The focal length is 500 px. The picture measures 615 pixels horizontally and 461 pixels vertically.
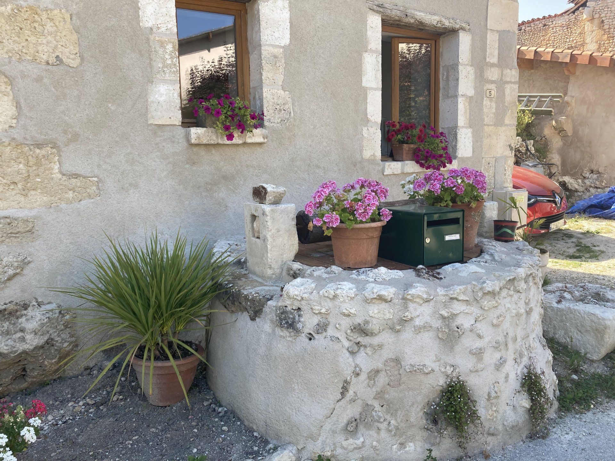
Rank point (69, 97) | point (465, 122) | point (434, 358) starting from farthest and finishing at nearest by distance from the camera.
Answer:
point (465, 122)
point (69, 97)
point (434, 358)

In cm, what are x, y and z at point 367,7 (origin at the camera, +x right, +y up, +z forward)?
(53, 199, 442)

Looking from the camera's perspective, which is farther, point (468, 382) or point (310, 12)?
point (310, 12)

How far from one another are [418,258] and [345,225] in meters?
0.53

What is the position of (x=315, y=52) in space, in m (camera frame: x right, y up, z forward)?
(0.07, 1.50, 4.16)

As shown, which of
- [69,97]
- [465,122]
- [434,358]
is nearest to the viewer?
[434,358]

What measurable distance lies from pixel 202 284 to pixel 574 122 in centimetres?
1008

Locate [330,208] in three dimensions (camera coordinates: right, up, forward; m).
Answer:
(0.14, 0.13, 2.99)

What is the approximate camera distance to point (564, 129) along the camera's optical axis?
1039 cm

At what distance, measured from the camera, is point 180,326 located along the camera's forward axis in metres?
3.00

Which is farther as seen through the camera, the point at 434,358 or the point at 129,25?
the point at 129,25

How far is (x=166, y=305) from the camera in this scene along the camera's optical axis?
112 inches

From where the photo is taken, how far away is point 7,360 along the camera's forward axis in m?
3.05

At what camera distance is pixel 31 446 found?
2.72 meters

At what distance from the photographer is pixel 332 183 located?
3047 mm

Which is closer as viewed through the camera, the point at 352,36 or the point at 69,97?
the point at 69,97

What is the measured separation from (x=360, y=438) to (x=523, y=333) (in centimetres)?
119

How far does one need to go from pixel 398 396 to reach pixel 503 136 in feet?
13.3

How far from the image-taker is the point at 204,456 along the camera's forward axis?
2.53 metres

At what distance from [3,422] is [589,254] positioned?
22.2ft

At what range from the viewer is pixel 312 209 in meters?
3.02

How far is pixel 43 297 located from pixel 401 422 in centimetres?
234

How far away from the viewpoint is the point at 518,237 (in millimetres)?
5066
